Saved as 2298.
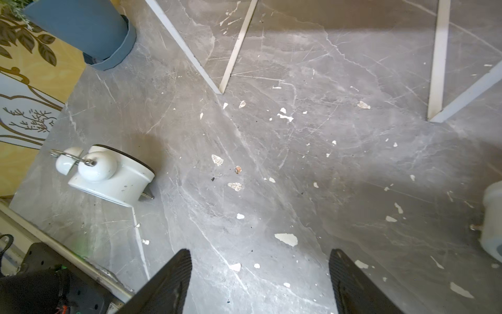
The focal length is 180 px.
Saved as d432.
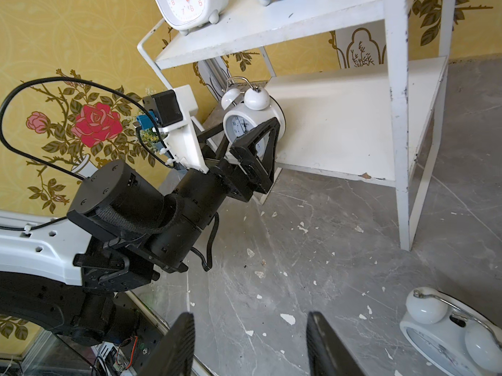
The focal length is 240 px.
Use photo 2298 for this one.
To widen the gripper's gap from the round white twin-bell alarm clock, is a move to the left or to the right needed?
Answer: right
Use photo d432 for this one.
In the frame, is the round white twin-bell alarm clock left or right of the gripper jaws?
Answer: right
